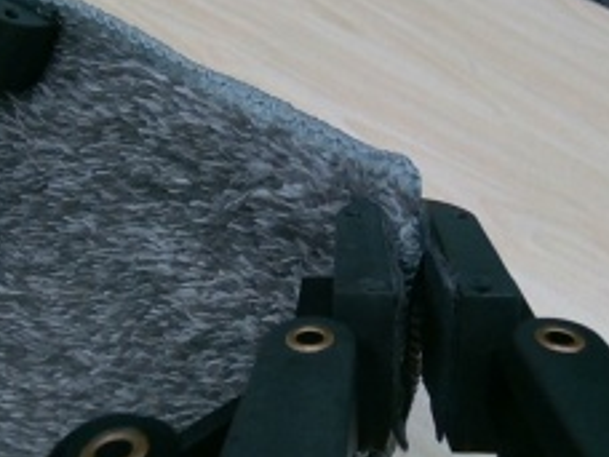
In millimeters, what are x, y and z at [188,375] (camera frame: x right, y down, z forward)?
(-20, 26, 104)

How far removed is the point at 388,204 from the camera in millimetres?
92

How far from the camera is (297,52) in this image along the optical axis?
0.296 metres

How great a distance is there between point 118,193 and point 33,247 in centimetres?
2.8

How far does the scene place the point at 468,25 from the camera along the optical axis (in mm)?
310

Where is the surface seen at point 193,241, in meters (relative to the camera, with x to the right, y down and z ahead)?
(-0.020, 0.002, 0.108)

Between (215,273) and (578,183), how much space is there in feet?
0.662

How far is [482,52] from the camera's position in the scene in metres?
0.297

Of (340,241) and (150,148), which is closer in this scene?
(340,241)

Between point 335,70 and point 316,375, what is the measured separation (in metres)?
0.245

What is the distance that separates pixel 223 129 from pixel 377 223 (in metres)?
0.035

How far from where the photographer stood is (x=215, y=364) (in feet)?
0.332

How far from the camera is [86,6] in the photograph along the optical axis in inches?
5.22

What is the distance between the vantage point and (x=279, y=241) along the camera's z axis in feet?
0.318

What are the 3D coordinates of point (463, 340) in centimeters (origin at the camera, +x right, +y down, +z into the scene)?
(2.1, 1.5, 7.4)

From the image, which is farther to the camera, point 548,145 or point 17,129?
point 548,145

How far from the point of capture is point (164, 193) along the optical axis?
11.4 cm

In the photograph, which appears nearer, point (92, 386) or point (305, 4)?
point (92, 386)

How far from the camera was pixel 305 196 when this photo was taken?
9.5cm

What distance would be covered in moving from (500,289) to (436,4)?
0.939ft

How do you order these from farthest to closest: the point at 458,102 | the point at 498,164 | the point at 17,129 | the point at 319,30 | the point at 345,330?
the point at 319,30
the point at 458,102
the point at 498,164
the point at 17,129
the point at 345,330

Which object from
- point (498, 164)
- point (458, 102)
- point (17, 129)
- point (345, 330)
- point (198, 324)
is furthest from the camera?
point (458, 102)

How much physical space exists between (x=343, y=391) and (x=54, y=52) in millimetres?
109
